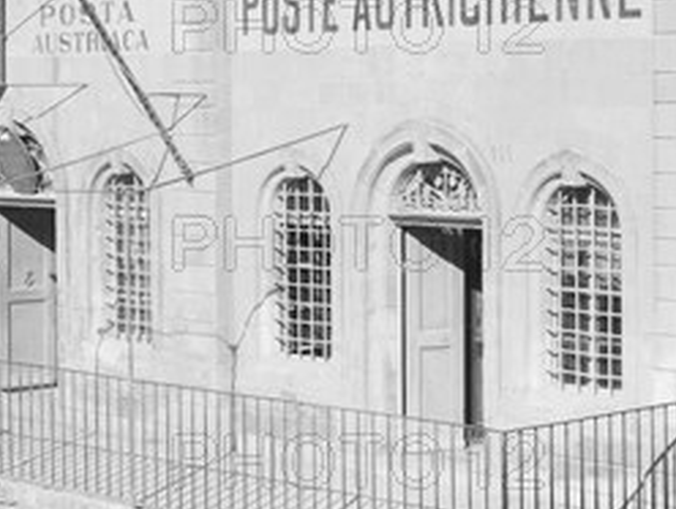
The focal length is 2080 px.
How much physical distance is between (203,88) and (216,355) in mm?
2489

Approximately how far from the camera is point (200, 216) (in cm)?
1954

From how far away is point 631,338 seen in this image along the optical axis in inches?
635

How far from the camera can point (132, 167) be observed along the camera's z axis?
20.4m

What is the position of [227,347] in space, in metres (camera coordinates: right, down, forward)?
(-1.02, 0.85, 19.39)

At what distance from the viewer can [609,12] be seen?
16151 millimetres

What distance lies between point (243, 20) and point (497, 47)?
10.7ft

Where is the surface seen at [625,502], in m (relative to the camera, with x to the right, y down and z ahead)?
(2.00, 1.73, 14.49)

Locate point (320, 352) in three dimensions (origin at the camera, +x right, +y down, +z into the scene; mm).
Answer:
(-158, 885, 18908)

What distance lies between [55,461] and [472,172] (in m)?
4.32

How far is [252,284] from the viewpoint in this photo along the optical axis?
1932 centimetres

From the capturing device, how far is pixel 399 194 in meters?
18.2

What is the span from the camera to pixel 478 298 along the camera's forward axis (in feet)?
61.2

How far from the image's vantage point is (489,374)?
1729cm

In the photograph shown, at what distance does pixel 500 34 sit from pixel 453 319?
2851mm

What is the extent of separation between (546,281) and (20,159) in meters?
7.36

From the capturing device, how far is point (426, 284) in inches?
724

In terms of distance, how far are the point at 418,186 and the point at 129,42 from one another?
12.7 feet
